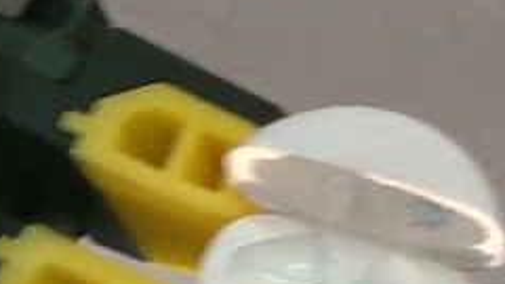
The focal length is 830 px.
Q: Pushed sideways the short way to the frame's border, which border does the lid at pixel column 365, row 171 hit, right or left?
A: right
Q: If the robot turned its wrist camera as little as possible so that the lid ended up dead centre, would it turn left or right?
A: right
